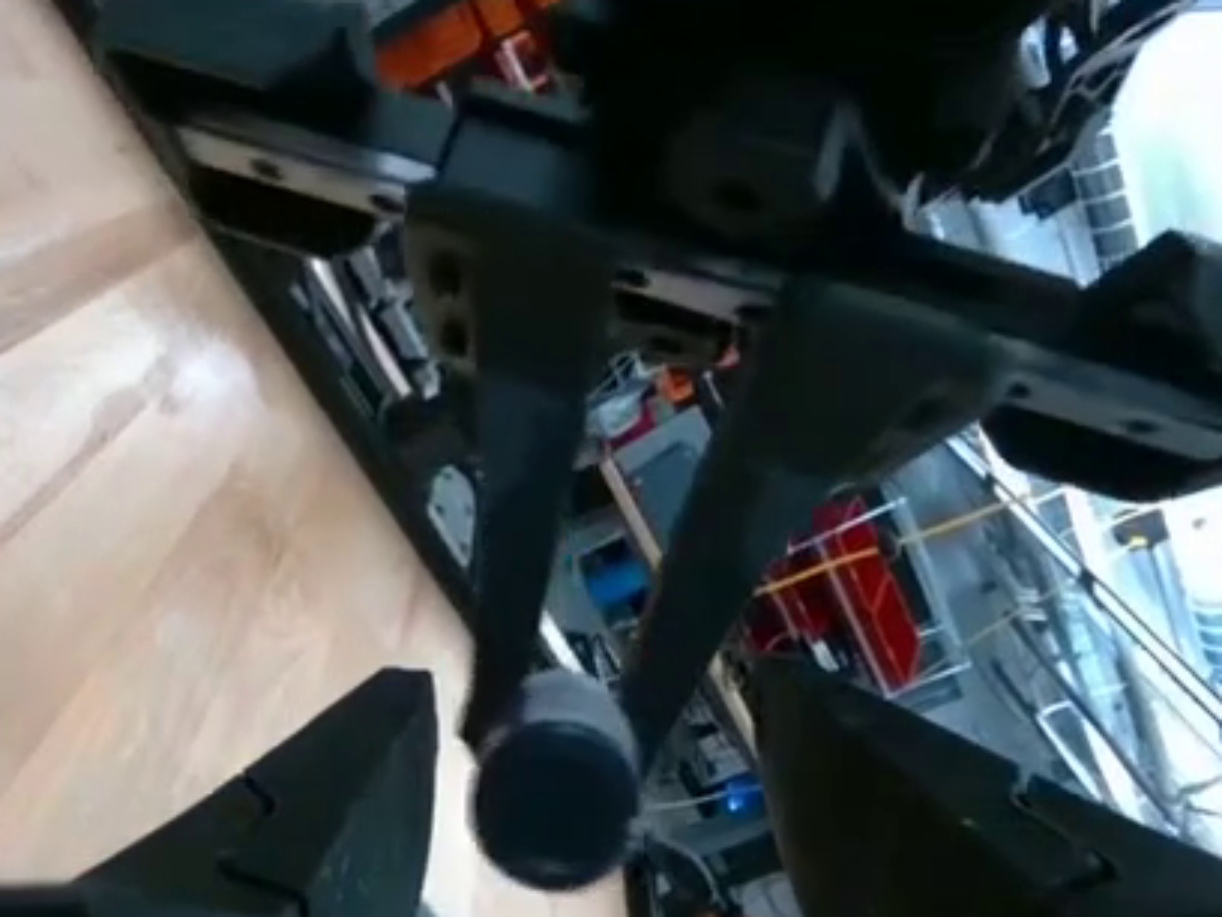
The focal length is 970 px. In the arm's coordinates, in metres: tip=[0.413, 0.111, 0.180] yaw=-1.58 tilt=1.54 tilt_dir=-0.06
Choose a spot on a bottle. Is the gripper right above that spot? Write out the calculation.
Bottle: pixel (549, 786)
Where the gripper would land: (569, 703)
Offset right in the picture: about 0.004 m
Offset up in the picture: about -0.007 m
Picture right, in the arm's axes = (cos(yaw), sin(yaw)) = (cos(-1.58), sin(-1.58)) = (-0.009, -1.000)
Picture up, in the arm's axes = (-sin(yaw), cos(yaw)) = (1.000, -0.009)
Move = offset right * picture right + offset up * picture up = 0.004 * (-0.009, -1.000) + (-0.007) * (1.000, -0.009) = (-0.007, -0.004) m
Goal = tip + move = (0.413, 0.111) + (-0.007, -0.004) = (0.406, 0.107) m
Length of the move = sqrt((-0.007)^2 + (-0.004)^2) = 0.008 m
Lined up (within 0.02 m)? 0.008 < 0.02, so yes
